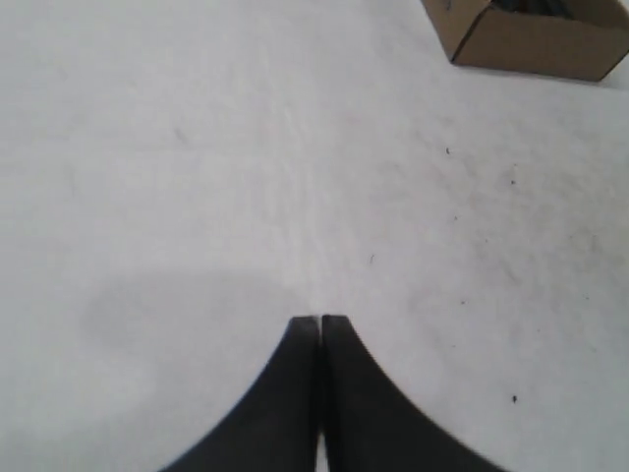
**Question:** please estimate depth for pixel (505, 289)
Answer in centimeters.
**Answer:** 26.9 centimetres

**Question:** What's the distance to pixel (374, 35) from the camera position? Answer in centimeters.
**Answer:** 36.8 centimetres

**Question:** From where this photo was taken, how far away is pixel (228, 249)? Answer in centimeters.
**Answer:** 23.6 centimetres

**Question:** What depth does the camera see pixel (597, 177) at? Answer in centimeters.
**Answer:** 34.6 centimetres

**Question:** what is distance of pixel (443, 347) to the camera
Answer in centimeters.
**Answer:** 23.9 centimetres

**Question:** So how far away from us is pixel (22, 333) in this picture? Answer in centimeters.
**Answer:** 19.2 centimetres

**Question:** Give the depth of pixel (93, 269) relative to the camera. Answer in centimeters.
**Answer:** 21.3 centimetres

